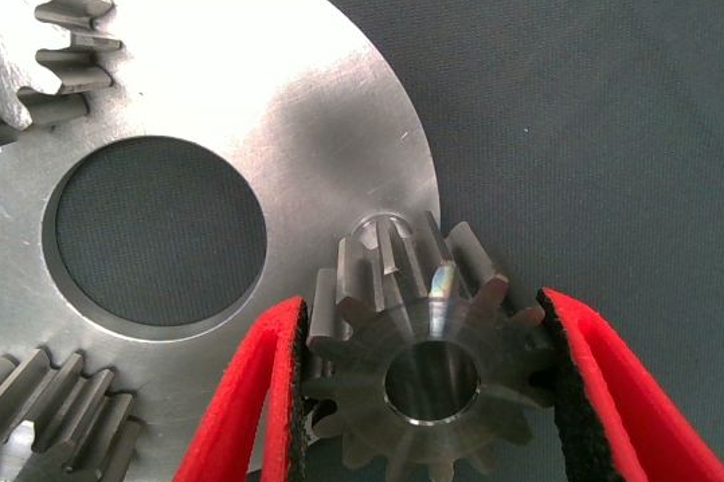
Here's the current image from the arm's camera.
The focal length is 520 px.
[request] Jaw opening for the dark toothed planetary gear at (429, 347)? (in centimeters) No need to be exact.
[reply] 4
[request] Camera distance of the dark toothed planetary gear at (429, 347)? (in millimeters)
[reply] 84
